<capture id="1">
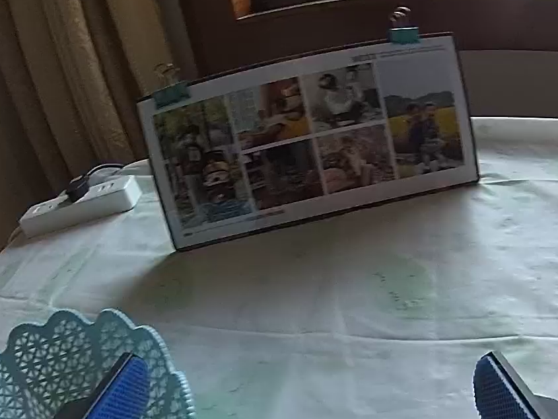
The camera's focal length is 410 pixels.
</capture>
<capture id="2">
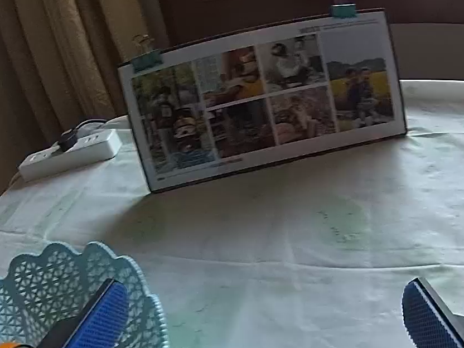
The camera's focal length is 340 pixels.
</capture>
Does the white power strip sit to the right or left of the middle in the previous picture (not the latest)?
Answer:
left
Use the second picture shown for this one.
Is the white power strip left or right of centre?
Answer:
left
